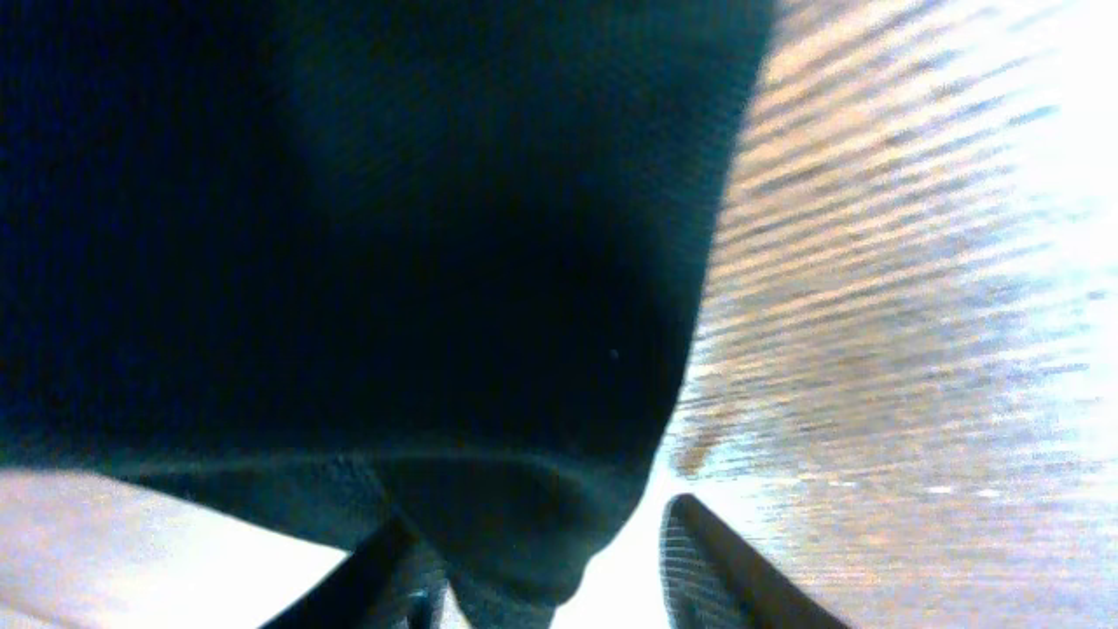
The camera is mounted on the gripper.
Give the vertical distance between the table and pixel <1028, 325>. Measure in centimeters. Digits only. 0.0
